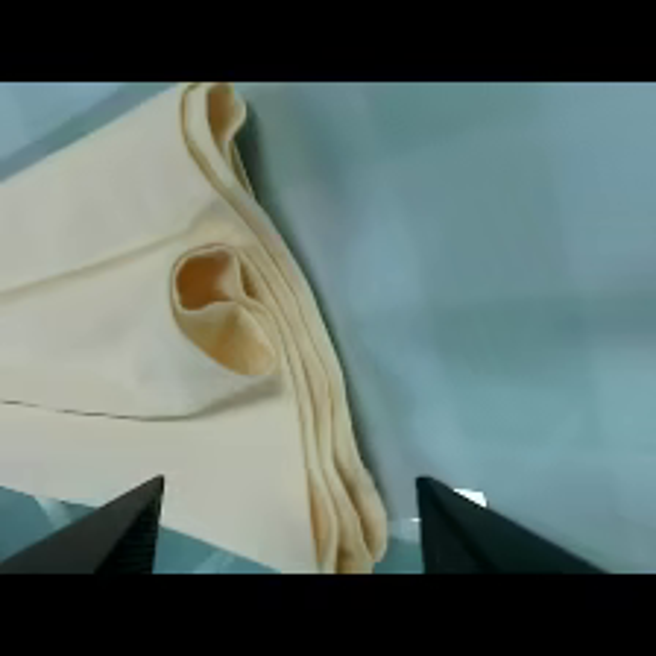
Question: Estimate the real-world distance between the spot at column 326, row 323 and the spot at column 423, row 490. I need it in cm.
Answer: 6.4 cm

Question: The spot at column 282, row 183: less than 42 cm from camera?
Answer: Yes

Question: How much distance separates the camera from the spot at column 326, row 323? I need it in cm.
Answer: 22.1 cm

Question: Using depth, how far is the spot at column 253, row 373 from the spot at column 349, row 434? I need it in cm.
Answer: 3.9 cm

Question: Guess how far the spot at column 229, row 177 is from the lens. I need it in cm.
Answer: 19.7 cm

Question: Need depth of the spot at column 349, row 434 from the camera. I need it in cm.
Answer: 22.9 cm

